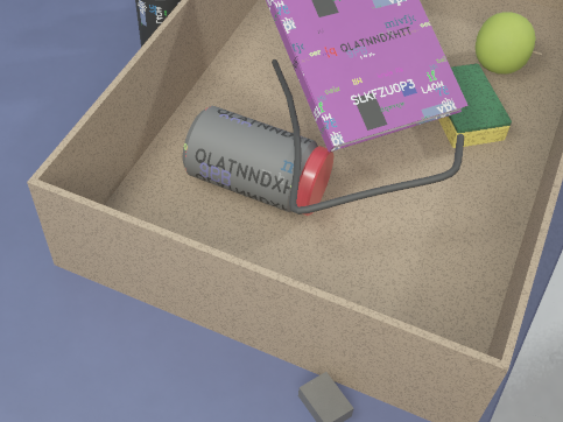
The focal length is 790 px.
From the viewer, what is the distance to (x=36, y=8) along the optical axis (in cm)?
96.6

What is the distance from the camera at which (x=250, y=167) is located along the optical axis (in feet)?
2.426

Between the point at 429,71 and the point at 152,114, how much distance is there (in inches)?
11.12

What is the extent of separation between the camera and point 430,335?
57.2 cm

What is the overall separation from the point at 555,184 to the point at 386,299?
0.180 metres

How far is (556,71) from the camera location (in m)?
0.929

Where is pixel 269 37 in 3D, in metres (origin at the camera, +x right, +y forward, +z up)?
(-0.014, 0.945, 0.207)

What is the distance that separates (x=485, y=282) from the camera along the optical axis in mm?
742

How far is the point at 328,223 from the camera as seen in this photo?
30.61 inches

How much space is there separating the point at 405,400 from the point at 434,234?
0.187 metres

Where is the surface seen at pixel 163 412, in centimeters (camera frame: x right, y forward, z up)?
(-9.7, 65.4, -16.6)

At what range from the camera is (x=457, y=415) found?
0.633 m

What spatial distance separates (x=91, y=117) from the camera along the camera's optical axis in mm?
694

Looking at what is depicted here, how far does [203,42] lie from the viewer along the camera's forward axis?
0.872 metres

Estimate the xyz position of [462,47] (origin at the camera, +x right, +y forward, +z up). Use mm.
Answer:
(217, 949, 196)
